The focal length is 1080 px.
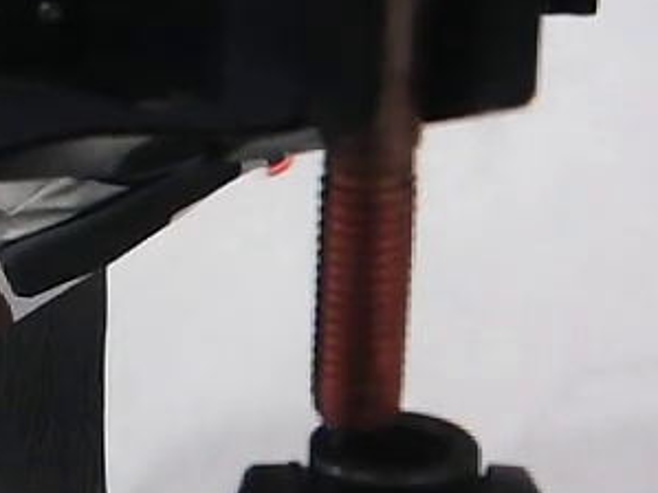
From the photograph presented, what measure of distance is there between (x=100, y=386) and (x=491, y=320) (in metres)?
0.24

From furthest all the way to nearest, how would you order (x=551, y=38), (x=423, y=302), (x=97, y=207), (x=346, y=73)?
(x=97, y=207)
(x=551, y=38)
(x=423, y=302)
(x=346, y=73)

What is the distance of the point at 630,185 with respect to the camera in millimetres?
458

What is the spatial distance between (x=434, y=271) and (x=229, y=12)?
0.39m

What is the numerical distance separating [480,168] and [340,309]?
1.420 ft

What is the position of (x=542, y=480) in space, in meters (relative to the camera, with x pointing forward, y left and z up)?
(0.359, -0.072, -0.079)

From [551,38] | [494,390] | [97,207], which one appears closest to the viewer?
[494,390]

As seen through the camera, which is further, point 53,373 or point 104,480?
point 53,373

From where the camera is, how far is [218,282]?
0.59 metres

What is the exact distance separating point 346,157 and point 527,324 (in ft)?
1.08

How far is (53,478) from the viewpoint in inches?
21.07

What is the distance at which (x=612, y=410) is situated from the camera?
36.5 centimetres

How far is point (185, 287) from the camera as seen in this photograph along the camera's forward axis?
2.014ft

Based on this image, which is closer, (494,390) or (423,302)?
(494,390)

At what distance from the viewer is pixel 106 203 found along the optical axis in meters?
1.78

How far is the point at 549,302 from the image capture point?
1.403ft

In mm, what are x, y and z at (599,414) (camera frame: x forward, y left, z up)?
(368, -93, -58)

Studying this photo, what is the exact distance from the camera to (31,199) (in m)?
1.80

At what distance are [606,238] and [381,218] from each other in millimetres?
347

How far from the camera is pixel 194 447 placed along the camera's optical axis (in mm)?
488

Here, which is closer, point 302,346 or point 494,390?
point 494,390

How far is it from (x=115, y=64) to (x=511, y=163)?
0.42 metres

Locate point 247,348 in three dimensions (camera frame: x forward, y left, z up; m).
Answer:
(0.528, 0.039, -0.050)
